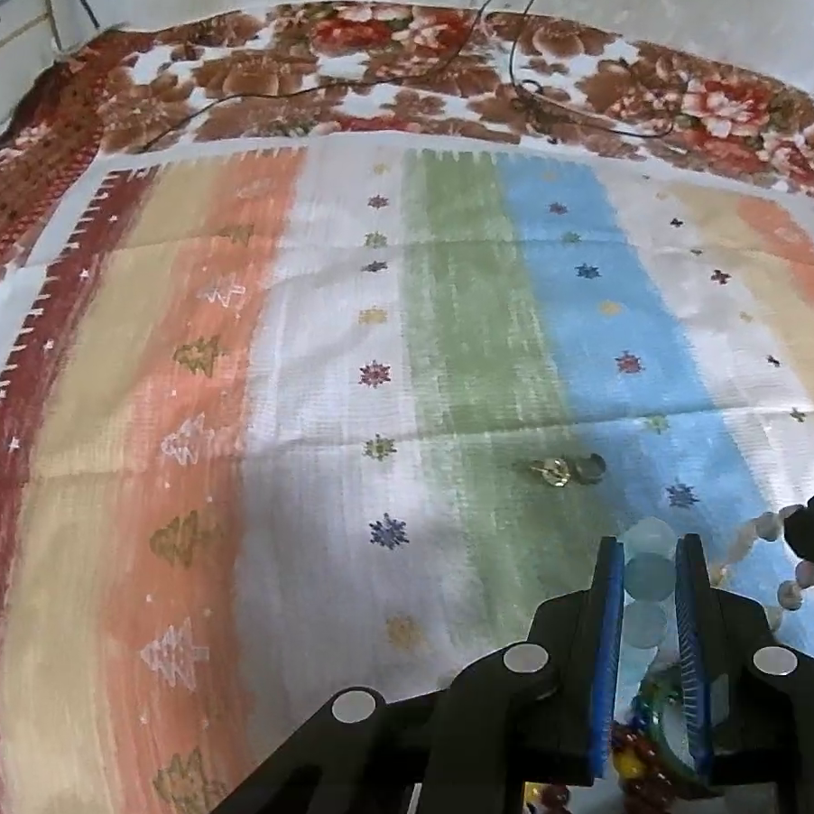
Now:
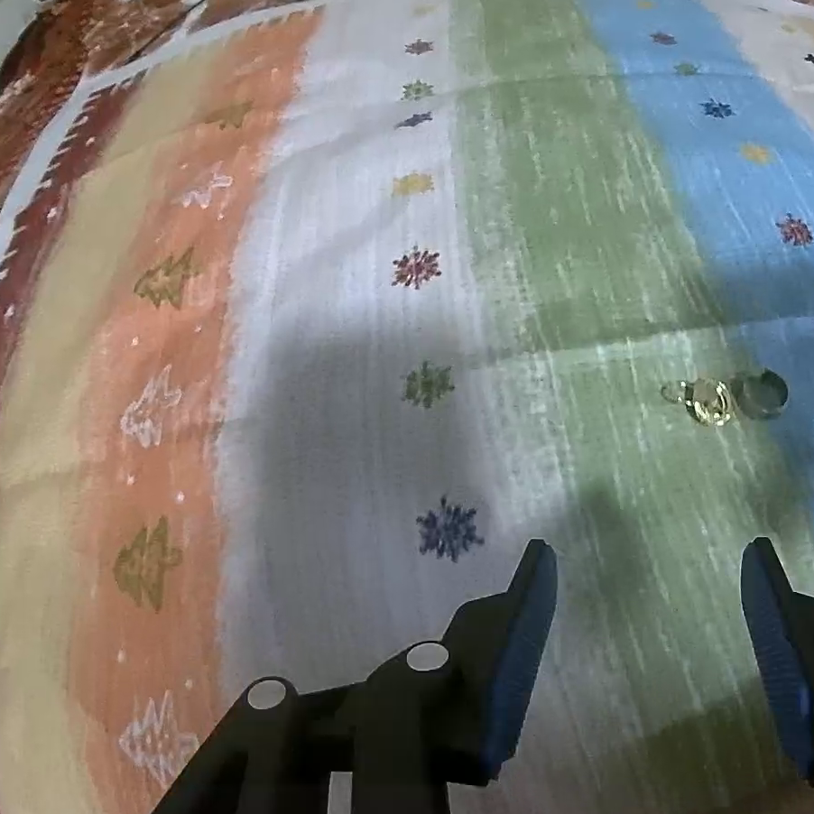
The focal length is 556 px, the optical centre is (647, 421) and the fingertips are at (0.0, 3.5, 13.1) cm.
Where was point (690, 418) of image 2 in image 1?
[540, 480]
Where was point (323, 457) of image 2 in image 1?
[313, 484]
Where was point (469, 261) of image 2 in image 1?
[409, 374]
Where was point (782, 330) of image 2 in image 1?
[608, 429]
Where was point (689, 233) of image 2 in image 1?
[554, 364]
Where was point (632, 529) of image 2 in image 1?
[500, 543]
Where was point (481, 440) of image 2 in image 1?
[411, 483]
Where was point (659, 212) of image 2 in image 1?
[535, 350]
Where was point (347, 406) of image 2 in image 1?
[329, 455]
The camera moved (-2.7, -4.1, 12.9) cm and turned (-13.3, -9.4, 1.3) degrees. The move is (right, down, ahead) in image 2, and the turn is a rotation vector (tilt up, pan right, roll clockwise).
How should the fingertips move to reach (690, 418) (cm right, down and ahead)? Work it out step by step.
In image 1: (540, 480)
Lens distortion: small
Corrected for the turn = (540, 480) rotated by (13.3, 9.4, -1.3) degrees = (633, 352)
Shift in y = 352 − 418 = -66 px
Pixels from centre = 352 − 421 = -69 px
Depth = (focal length × move down − pixels from centre × move ahead) ÷ shift = (556 × (-4.1) − (-69) × 12.9) ÷ (-66) = (-2279.6 − (-890.1)) ÷ (-66) = -1389.5 ÷ (-66) = 21.1 cm
Right of the camera = (x − centre x) × depth ÷ focal length = (690 − 647) × 21.1 ÷ 556 = 1.6 cm
Down from the camera = (y − centre y) × depth ÷ focal length = (418 − 421) × 21.1 ÷ 556 = -0.1 cm
Offset = (right, down, depth) − fingertips = (1.6, -0.1, 21.1) − (0.0, 3.5, 13.1) = (1.6, -3.6, 8.0) cm
Would the fingertips close on that exact spot? no
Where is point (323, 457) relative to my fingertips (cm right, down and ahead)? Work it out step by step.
In image 1: (313, 484)
Lens distortion: too large to triangulate
Depth ≈ 17.8 cm
Right of the camera ≈ -11.8 cm
Down from the camera ≈ 1.3 cm
Offset = (right, down, depth) − fingertips = (-11.8, 1.3, 17.8) − (0.0, 3.5, 13.1) = (-11.8, -2.2, 4.7) cm
Would the fingertips close on that exact spot? no
